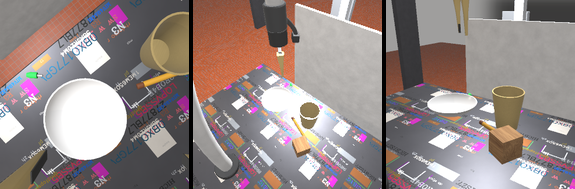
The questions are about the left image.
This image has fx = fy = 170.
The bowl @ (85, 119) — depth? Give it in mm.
Roughly 357 millimetres.
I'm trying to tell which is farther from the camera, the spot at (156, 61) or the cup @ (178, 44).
My answer is the cup @ (178, 44).
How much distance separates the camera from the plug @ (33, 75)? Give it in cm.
About 33.9 centimetres.
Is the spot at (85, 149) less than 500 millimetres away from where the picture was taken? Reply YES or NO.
YES
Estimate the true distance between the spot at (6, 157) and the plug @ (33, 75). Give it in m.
Close to 0.185 metres.
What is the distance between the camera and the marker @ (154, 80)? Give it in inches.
Looks like 13.4 inches.
